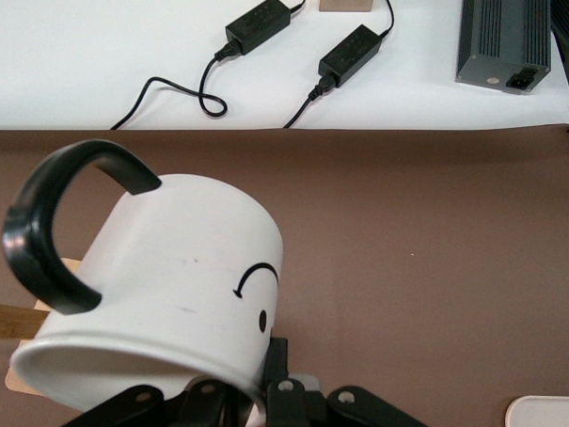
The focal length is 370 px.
The camera is separated from the spot at (102, 81) by 58.7 centimeters.
From where the picture was taken, the spot at (291, 264) is about 48.2 centimeters away.
The segment joining the spot at (370, 214) and the spot at (102, 81) has a length of 47.0 centimeters.
